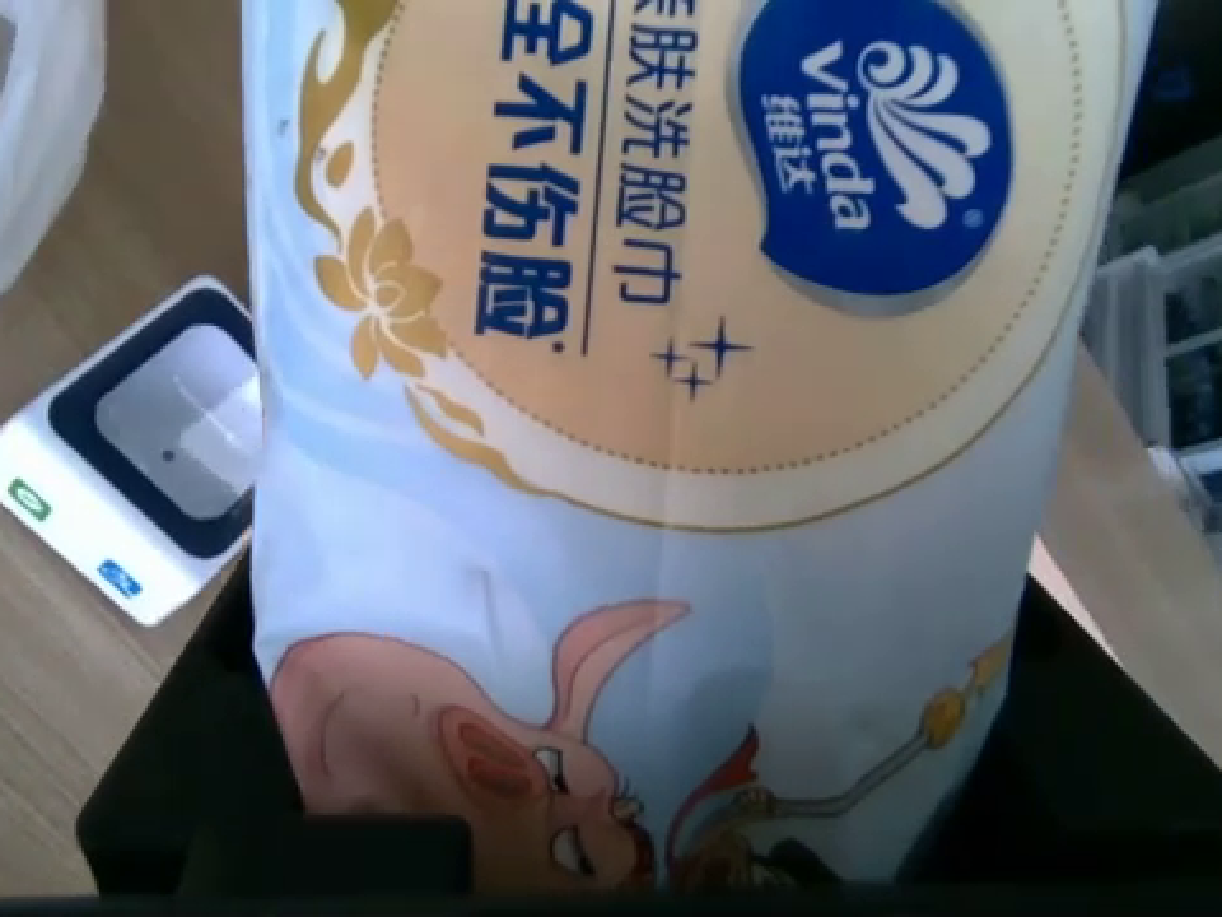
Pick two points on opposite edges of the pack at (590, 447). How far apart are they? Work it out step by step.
Physical span ≈ 6.6 cm
Edges: (266, 447), (1057, 447)
Span in the image = 1057 − 266 = 791 px
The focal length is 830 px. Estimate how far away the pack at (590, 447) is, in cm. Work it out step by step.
Depth = focal length × physical span ÷ span in the image = 830 × 6.6 ÷ 791 = 6.9 cm
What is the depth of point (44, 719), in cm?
31.6
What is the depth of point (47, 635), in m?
0.325
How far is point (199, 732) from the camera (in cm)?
7.5
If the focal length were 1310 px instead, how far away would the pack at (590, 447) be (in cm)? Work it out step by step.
Depth = focal length × physical span ÷ span in the image = 1310 × 6.6 ÷ 791 = 10.9 cm
